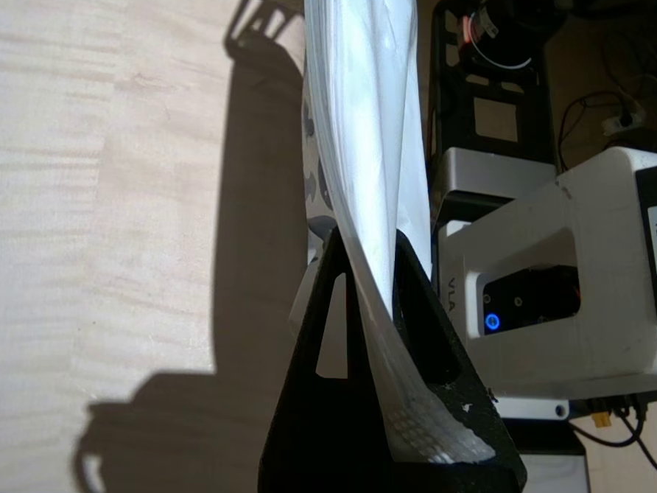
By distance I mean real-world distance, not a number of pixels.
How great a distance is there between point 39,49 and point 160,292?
6.56 inches

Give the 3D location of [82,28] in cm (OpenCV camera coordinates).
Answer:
(-15.5, -13.8, 30.1)

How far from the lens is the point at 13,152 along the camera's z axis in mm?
267

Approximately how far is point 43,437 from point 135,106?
194 millimetres

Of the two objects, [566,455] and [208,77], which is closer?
[208,77]

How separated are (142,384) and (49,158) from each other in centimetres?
13.9

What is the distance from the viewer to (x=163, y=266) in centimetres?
27.7

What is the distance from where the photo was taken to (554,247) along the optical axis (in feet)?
1.211

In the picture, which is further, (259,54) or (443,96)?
(443,96)

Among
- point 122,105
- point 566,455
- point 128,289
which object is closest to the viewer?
point 128,289

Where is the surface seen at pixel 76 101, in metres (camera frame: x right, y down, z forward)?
(-0.151, -0.087, 0.287)

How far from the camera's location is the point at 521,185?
0.543 m

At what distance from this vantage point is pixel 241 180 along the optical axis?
1.012 ft

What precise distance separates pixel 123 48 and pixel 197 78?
0.049m

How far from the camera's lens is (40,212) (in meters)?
0.263

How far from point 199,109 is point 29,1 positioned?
0.396 ft

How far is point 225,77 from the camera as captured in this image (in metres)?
0.324

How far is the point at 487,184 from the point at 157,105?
1.201 feet

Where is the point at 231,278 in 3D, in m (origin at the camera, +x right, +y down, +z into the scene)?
(-0.058, 0.020, 0.288)

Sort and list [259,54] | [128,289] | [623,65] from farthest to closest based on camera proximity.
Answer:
1. [623,65]
2. [259,54]
3. [128,289]

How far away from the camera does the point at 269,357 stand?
0.283 m

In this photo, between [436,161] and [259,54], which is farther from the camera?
[436,161]

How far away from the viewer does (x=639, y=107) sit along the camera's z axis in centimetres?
156.9
